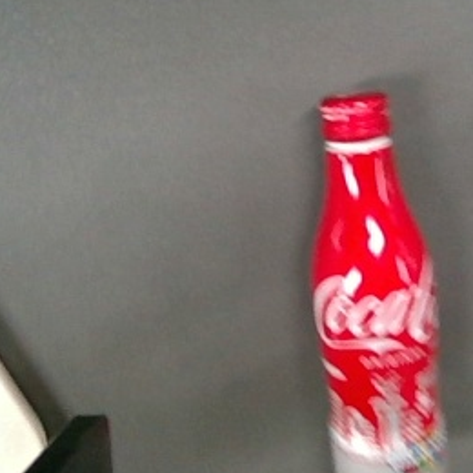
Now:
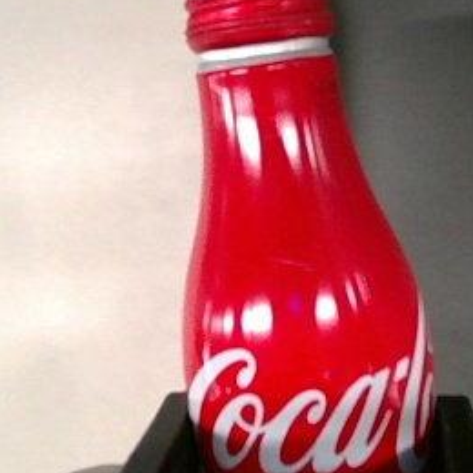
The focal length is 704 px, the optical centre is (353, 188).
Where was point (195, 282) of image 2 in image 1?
moved
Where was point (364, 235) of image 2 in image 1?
moved
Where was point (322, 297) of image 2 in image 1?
moved
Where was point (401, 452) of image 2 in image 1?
moved
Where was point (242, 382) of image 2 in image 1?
moved
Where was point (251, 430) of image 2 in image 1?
moved
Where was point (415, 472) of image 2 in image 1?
moved
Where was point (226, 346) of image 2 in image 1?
moved
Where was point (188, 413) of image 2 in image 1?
on the gripper
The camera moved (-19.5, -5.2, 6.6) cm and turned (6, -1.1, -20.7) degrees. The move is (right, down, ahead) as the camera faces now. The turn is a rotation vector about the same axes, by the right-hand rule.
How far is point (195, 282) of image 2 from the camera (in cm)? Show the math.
Match in image 1: it moved, so can't triangulate
Depth by eye: about 13.4 cm
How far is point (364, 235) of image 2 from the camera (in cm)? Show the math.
Match in image 1: it moved, so can't triangulate
Depth by eye: about 13.2 cm
